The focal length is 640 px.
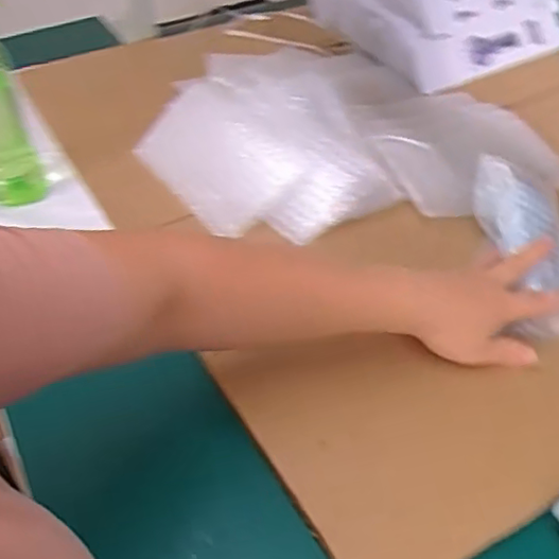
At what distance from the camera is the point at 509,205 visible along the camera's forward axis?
64.3 cm

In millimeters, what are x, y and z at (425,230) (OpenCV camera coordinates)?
(152, -50, 677)

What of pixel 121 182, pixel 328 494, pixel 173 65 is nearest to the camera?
pixel 328 494

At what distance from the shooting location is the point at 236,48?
957mm

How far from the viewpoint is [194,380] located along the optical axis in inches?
20.15

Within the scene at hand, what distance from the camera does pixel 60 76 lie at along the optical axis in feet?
3.067

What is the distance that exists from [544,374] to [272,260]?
269 mm

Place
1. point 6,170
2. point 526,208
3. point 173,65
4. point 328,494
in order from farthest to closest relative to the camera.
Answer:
point 173,65
point 6,170
point 526,208
point 328,494

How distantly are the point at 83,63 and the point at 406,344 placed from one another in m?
0.669

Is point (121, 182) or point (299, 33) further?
point (299, 33)

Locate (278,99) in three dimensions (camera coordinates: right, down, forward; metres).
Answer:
(-0.001, -0.210, 0.764)

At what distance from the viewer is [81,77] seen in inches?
36.97

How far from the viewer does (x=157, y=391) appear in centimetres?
50.5

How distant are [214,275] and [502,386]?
0.885 feet

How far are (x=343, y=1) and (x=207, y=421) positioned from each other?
72.6 cm

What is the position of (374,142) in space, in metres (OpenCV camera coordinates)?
(0.112, -0.160, 0.767)

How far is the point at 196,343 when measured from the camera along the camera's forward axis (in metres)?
0.464

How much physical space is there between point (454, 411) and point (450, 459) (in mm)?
44

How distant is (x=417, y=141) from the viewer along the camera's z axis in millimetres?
756

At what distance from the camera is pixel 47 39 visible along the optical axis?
1.045 metres

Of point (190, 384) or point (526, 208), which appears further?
point (526, 208)

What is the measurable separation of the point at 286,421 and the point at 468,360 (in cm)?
16.6

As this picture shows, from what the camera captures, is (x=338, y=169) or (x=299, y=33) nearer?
(x=338, y=169)
